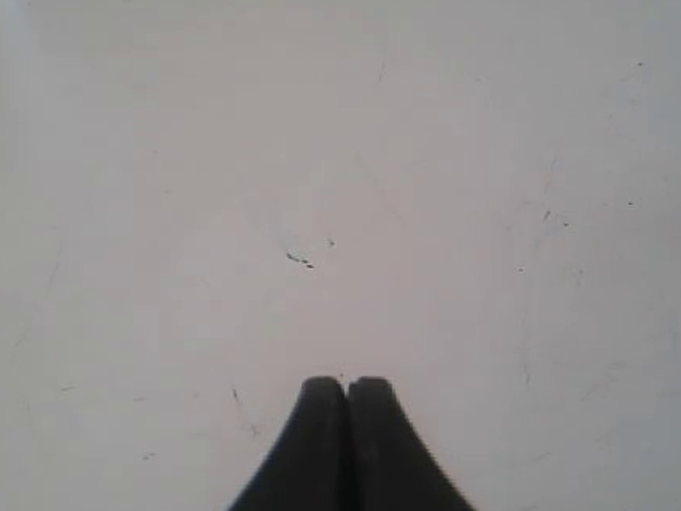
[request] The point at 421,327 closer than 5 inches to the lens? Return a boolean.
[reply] False
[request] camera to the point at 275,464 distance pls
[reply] Looks like 3.5 inches.
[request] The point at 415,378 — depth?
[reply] The depth is 10.6 inches.
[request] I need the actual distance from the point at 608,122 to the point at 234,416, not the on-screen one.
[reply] About 9.1 inches.
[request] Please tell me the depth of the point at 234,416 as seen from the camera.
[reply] 10.3 inches from the camera.
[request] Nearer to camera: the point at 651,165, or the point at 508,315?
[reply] That's the point at 508,315.
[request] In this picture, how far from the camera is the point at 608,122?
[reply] Somewhere near 14.7 inches.
